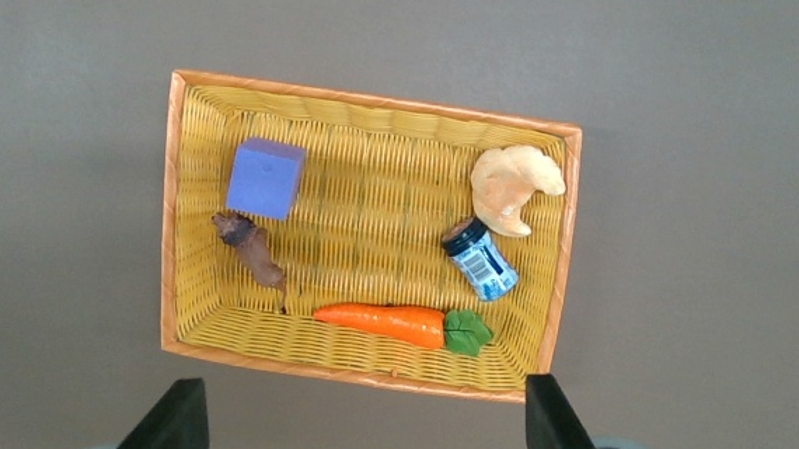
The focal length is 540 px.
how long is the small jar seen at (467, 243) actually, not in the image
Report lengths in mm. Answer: about 84 mm
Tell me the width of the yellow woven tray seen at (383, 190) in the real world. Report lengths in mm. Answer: about 394 mm
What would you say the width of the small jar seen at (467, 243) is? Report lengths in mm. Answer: about 41 mm
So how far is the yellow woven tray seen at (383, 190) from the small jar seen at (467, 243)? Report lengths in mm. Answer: about 106 mm
